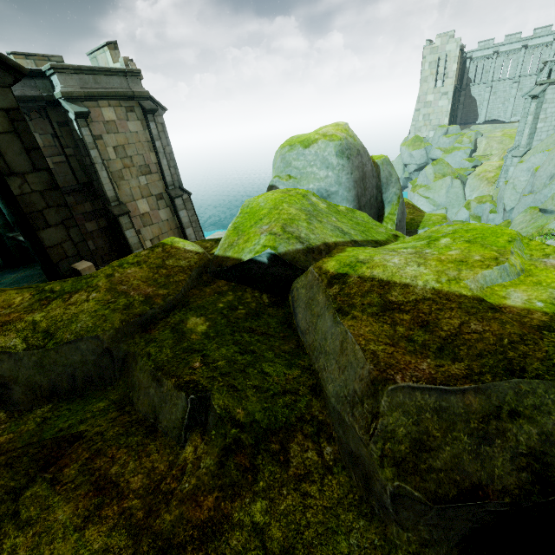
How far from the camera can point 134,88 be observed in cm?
1474

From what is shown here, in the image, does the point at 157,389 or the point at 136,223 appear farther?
the point at 136,223

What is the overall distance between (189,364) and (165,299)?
97 centimetres

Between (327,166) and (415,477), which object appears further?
(327,166)

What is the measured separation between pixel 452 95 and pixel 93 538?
57.1 meters

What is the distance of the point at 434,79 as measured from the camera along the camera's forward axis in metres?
42.6

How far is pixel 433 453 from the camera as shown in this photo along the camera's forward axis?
1.40 metres

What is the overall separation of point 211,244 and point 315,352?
12.1 ft

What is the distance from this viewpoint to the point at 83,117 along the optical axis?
13.0 metres

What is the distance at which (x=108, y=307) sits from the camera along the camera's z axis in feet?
9.61

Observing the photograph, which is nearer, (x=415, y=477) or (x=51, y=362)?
(x=415, y=477)

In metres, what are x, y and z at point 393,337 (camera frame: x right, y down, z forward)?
(0.73, 0.38, 1.75)

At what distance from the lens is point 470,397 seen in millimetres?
1424

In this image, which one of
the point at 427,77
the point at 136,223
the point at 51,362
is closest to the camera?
the point at 51,362

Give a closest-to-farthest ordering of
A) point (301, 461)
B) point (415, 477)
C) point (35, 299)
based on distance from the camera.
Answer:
point (415, 477) < point (301, 461) < point (35, 299)

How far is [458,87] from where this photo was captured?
47.6 m

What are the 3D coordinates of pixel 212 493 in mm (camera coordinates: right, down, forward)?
(-381, 1275, 1636)

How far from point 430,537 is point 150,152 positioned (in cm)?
1892

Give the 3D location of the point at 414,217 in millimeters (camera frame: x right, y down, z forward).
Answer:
(4853, -2141, 9859)

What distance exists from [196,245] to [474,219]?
101 ft

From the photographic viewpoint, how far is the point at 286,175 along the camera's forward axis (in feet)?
23.1

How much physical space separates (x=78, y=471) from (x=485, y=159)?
46.6m

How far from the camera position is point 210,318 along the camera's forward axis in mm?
2943
